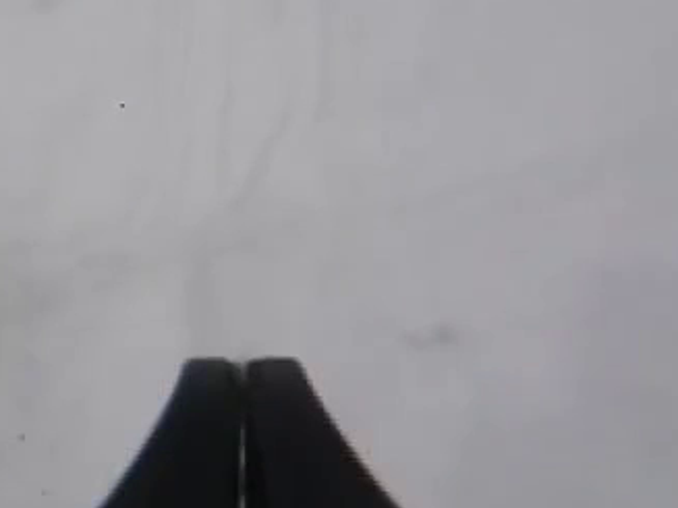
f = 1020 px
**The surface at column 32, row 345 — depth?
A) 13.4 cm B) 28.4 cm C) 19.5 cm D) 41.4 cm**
B) 28.4 cm

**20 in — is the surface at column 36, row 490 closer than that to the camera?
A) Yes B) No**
A) Yes

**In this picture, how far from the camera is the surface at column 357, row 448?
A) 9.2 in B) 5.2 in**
A) 9.2 in

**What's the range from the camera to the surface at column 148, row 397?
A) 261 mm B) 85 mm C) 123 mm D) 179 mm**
A) 261 mm

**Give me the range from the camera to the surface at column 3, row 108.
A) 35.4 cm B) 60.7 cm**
A) 35.4 cm

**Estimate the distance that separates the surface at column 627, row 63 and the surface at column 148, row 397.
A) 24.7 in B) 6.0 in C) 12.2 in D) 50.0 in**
B) 6.0 in

